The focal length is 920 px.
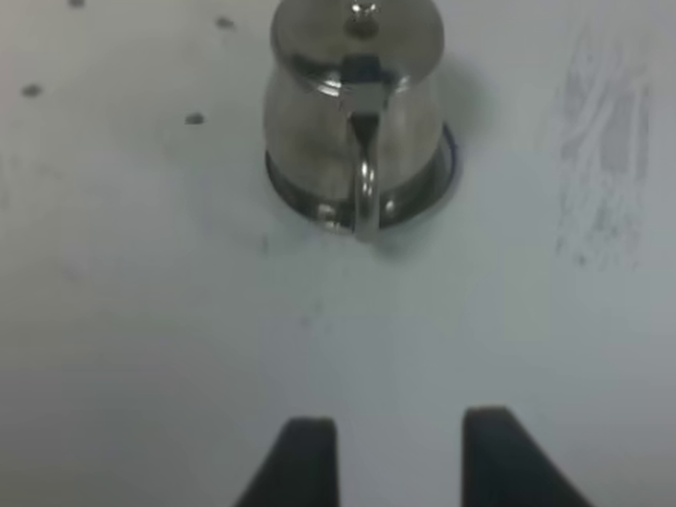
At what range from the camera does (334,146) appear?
0.388m

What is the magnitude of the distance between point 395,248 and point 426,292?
0.027 m

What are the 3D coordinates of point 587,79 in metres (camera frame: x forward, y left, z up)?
(0.495, -0.134, 0.094)

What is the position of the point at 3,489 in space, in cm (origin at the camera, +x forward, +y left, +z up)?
(37.1, 13.1, -9.2)

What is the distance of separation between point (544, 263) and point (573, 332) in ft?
0.121

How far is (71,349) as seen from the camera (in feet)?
1.326

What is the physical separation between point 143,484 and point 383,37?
7.94 inches

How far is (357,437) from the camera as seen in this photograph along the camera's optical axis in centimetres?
38.4

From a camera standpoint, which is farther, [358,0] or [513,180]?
[513,180]

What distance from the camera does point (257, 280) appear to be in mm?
422

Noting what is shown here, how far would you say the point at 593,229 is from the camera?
0.439 meters

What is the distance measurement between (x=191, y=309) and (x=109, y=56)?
166 millimetres

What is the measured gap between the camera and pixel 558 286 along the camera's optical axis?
42.2 centimetres

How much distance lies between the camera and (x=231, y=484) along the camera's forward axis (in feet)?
1.217

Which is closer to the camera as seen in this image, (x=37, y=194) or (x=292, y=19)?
(x=292, y=19)

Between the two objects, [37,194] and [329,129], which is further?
[37,194]

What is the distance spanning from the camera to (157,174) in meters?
0.454

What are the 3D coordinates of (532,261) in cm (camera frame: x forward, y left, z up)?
(42.9, -9.0, -0.4)

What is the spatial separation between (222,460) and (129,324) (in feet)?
0.249

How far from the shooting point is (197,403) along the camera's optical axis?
0.390 meters

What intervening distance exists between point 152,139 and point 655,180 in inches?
9.87
